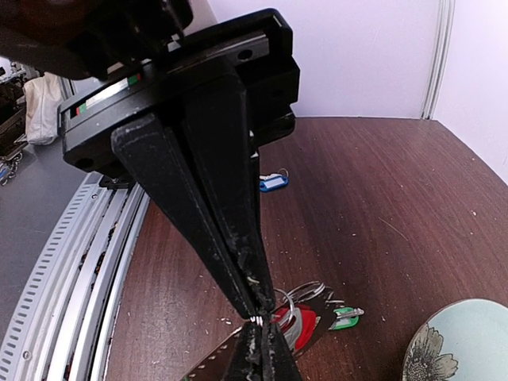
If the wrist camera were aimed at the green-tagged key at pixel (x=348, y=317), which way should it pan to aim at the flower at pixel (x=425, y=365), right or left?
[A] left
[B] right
B
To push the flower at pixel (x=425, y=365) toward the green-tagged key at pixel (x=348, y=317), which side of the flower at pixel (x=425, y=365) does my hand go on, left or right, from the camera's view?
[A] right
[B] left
A
